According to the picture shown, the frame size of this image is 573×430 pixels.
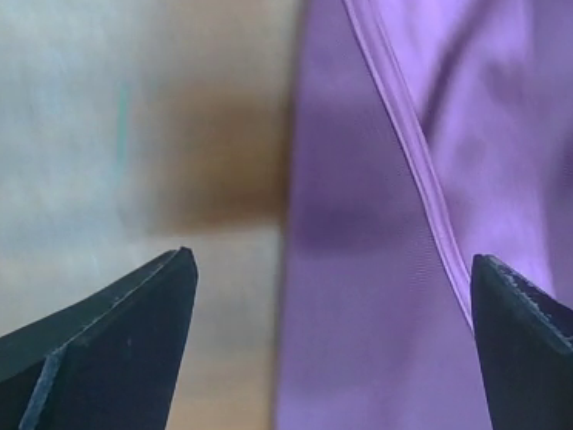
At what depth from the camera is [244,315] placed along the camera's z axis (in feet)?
0.669

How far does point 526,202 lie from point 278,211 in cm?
8.4

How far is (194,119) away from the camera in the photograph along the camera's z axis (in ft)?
0.591

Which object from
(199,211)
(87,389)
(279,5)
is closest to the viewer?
(87,389)

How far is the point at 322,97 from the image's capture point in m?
0.180

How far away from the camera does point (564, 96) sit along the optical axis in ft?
0.608

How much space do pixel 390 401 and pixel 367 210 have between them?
75 mm

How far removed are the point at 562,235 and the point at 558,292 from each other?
2.3cm

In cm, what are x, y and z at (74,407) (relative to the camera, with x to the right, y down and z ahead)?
(-3.0, 2.7, 9.3)

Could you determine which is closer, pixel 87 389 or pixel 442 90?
pixel 87 389

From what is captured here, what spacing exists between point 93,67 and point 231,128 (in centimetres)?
4.2

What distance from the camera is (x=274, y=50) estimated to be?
0.174 meters

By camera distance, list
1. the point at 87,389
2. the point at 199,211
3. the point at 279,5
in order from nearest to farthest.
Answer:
the point at 87,389
the point at 279,5
the point at 199,211

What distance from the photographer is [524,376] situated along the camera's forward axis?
0.329 feet

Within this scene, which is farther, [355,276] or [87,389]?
[355,276]

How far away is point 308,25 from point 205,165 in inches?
2.05

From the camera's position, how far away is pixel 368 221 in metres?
0.195

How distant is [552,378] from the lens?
0.282 ft

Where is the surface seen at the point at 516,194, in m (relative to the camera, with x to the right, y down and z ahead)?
(0.078, -0.007, 0.196)

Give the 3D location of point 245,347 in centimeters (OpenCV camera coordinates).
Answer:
(-1.3, 4.4, 20.8)

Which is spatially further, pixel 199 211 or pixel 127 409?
pixel 199 211

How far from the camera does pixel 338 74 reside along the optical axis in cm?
17.8

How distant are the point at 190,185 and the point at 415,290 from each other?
0.083m
